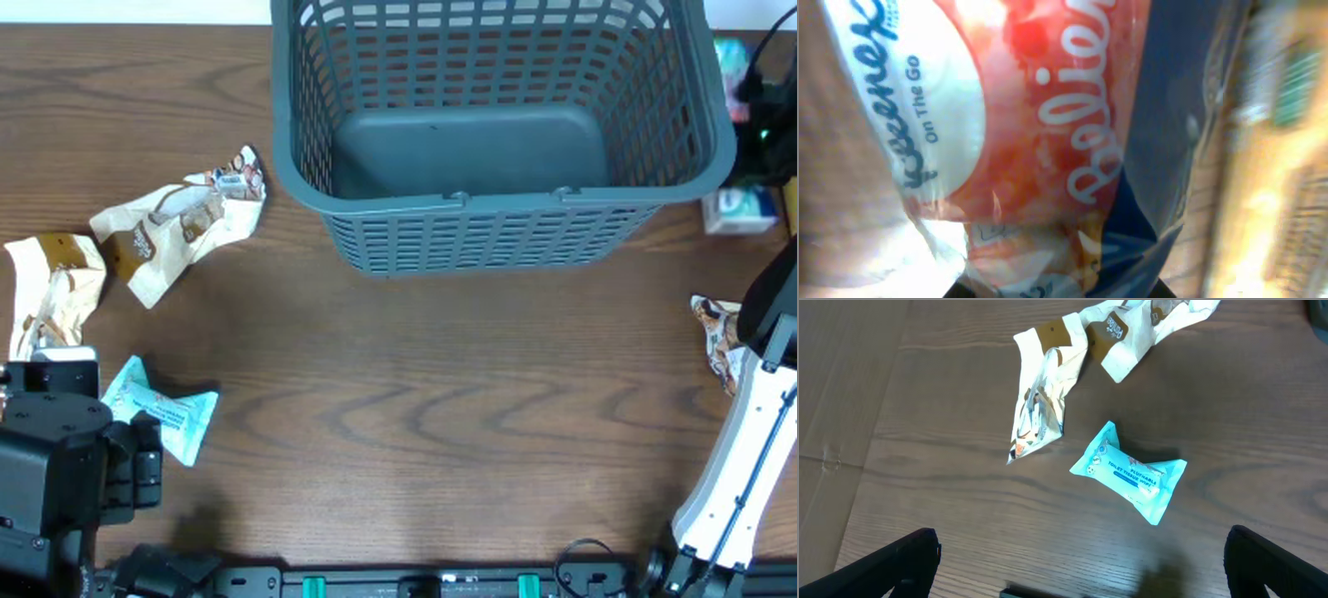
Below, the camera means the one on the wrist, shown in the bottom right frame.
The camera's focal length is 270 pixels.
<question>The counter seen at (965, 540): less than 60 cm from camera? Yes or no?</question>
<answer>Yes.</answer>
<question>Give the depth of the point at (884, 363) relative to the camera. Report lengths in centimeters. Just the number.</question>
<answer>54.1</answer>
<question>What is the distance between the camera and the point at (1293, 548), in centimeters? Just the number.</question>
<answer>29.3</answer>
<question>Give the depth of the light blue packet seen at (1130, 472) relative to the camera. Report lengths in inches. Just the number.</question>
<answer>12.6</answer>
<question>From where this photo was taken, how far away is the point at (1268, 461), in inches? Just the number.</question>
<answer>12.5</answer>
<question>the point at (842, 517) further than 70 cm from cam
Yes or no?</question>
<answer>No.</answer>
